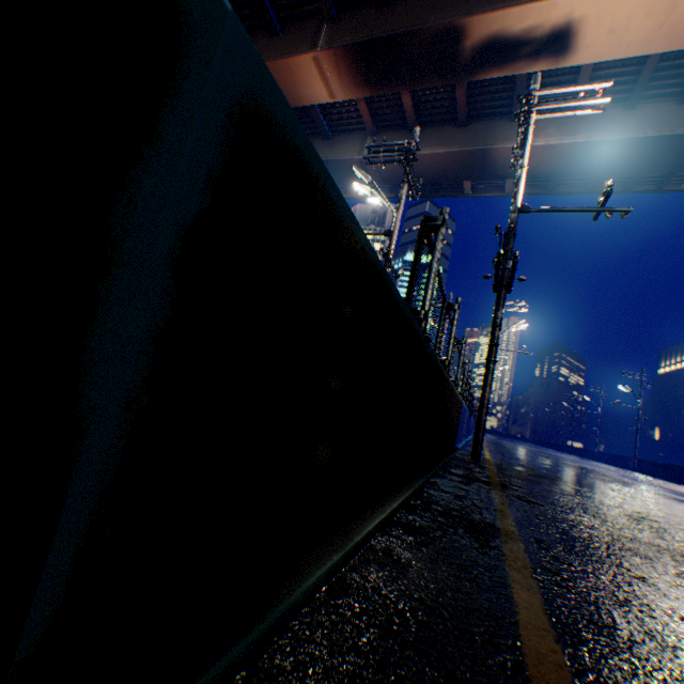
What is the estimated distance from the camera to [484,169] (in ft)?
53.1

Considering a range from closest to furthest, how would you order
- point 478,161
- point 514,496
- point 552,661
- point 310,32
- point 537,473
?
point 552,661 < point 514,496 < point 537,473 < point 310,32 < point 478,161

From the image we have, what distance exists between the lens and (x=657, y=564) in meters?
2.54

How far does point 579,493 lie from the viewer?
584 cm

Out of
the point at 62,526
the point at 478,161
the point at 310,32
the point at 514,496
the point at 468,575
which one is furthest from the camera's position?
the point at 478,161

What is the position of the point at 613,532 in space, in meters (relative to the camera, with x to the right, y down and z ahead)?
(2.63, 1.84, 3.30)

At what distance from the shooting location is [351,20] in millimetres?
12188

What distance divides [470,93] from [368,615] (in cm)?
1804

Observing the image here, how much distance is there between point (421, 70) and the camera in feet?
40.0

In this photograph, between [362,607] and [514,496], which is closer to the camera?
[362,607]

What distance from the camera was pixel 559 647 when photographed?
3.95 feet

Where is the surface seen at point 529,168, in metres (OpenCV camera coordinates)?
(8.50, -7.87, 15.50)

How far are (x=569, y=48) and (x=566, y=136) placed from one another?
4033 millimetres

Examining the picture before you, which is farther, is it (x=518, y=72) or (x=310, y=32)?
(x=310, y=32)

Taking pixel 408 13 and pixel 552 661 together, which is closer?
pixel 552 661

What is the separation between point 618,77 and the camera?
41.0 feet

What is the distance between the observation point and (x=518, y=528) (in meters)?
2.66

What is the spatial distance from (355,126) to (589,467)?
70.8ft

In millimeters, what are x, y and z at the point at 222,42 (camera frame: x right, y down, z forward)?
(-229, -575, 656)

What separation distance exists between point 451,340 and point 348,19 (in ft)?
44.1

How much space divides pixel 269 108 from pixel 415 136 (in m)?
12.5

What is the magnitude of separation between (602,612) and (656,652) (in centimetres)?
23

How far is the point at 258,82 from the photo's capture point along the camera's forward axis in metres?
0.76
